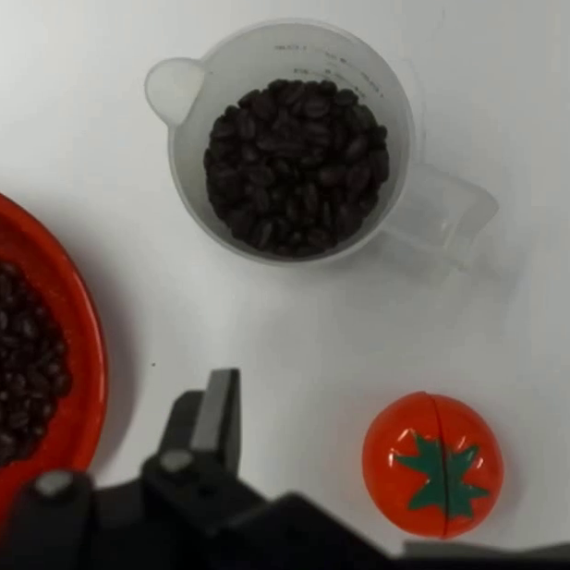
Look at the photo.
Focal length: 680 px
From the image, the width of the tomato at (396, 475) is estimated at 6 cm.
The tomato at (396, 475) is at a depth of 27 cm.
